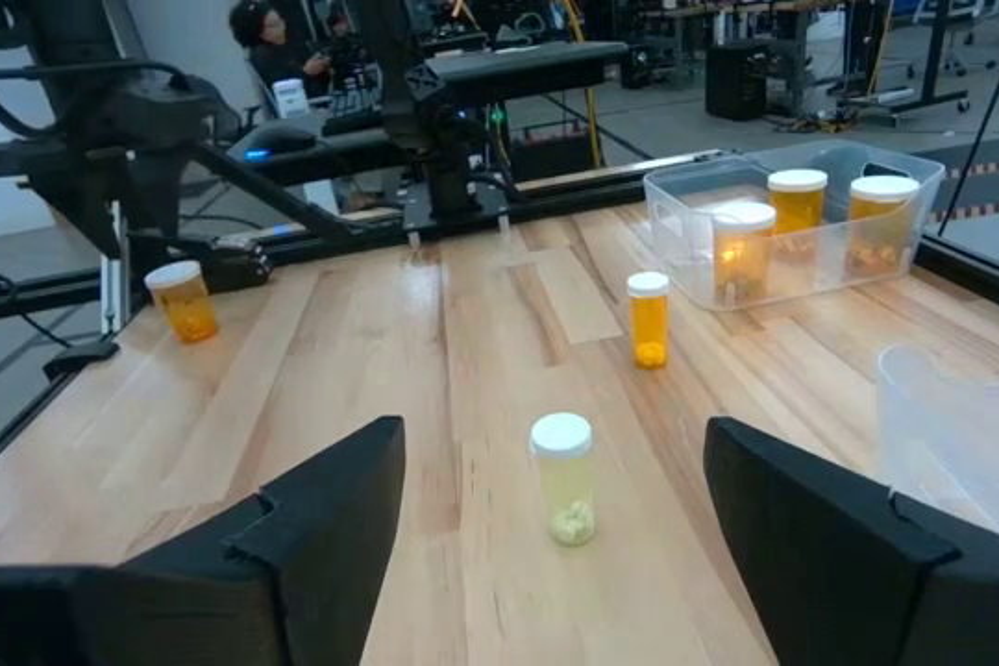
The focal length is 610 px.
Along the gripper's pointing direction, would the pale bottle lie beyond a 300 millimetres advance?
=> No.
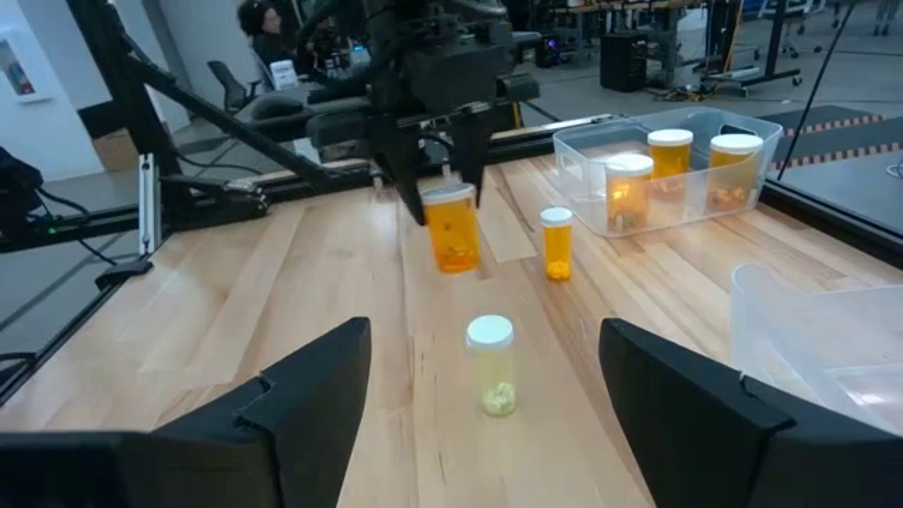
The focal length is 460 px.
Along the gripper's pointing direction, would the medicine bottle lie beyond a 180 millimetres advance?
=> Yes.
